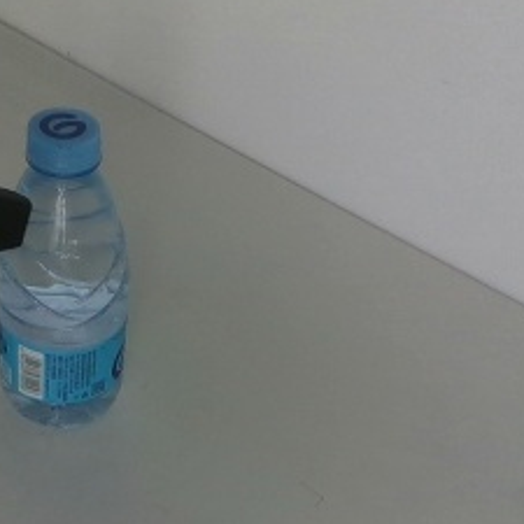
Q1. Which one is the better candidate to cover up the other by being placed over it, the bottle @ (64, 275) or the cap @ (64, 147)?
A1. The bottle.

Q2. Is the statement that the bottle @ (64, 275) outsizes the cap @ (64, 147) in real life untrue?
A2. No.

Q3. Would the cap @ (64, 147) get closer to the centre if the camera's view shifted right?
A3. No.

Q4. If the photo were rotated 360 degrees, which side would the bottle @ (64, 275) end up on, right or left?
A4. Left.

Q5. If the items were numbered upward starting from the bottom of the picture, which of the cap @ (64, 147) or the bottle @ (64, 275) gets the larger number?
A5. The cap.

